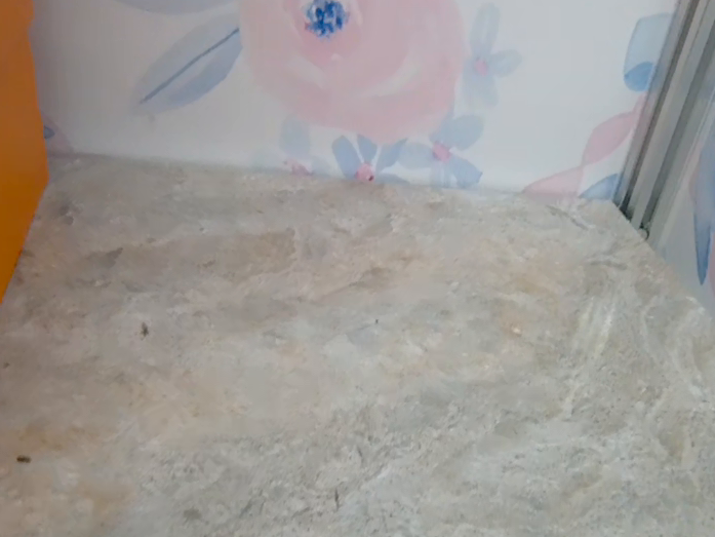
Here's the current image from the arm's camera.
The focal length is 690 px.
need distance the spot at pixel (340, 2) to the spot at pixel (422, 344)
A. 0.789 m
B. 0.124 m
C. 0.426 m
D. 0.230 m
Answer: D.
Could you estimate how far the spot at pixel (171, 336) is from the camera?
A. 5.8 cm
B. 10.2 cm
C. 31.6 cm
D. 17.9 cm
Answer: C.
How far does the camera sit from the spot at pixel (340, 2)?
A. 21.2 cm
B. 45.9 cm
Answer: B.
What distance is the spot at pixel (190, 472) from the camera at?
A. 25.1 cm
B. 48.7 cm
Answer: A.
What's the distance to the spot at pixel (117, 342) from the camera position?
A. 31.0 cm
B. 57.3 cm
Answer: A.
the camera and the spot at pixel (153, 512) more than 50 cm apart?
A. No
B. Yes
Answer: A.
